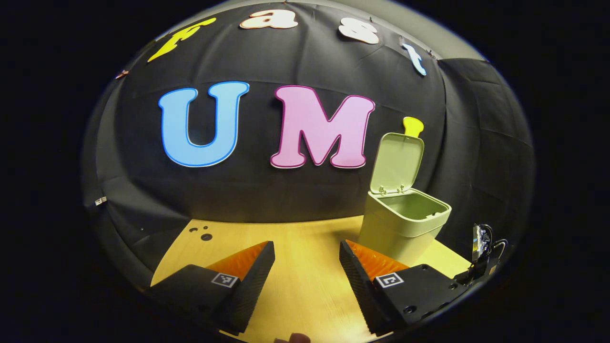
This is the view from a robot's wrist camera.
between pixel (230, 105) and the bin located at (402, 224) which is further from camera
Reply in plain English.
Pixel (230, 105), it's more distant.
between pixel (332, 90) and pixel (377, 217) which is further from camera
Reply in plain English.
Pixel (332, 90), it's more distant.
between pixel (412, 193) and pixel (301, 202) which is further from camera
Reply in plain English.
Pixel (301, 202), it's more distant.
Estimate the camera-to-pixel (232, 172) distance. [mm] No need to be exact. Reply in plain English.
464 millimetres, roughly.
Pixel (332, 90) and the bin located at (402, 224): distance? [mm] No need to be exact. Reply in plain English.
They're about 484 millimetres apart.
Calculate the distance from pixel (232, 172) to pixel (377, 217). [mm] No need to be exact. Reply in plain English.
Roughly 460 millimetres.
